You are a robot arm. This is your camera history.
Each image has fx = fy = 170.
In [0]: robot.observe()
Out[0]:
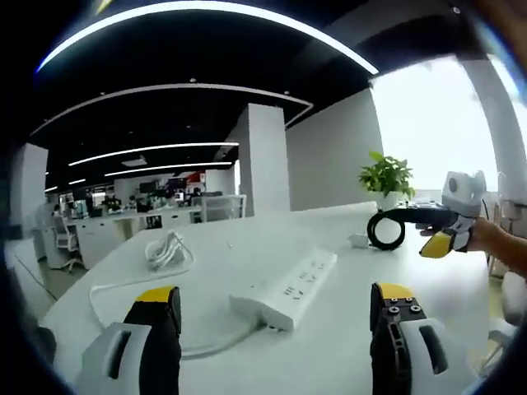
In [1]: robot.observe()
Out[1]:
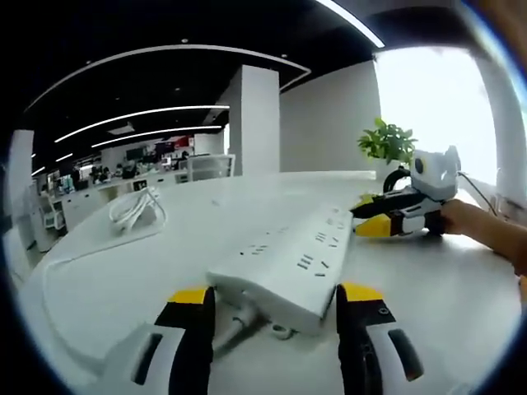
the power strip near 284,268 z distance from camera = 11.0 centimeters
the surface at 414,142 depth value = 66.6 centimeters
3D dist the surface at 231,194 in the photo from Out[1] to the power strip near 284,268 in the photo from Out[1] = 38.8 centimeters
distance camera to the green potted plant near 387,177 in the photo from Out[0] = 78.9 centimeters
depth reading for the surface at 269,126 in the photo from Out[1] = 245.0 centimeters
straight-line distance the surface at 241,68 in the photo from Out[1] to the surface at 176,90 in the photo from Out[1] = 189.1 centimeters
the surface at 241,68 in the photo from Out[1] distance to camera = 202.7 centimeters
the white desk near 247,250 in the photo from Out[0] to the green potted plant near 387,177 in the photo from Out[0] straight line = 82.4 centimeters
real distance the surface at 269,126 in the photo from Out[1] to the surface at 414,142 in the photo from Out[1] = 214.2 centimeters
